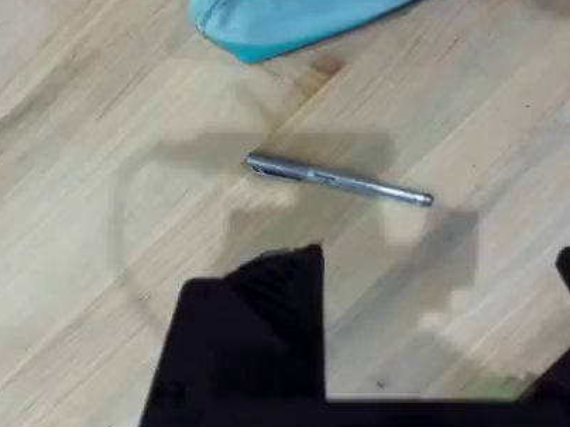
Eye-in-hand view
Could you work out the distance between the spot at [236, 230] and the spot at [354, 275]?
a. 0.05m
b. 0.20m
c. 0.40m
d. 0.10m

d

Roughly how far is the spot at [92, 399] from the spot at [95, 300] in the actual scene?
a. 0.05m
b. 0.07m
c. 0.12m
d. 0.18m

b

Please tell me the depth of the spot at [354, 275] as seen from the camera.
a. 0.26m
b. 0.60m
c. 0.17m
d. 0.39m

d

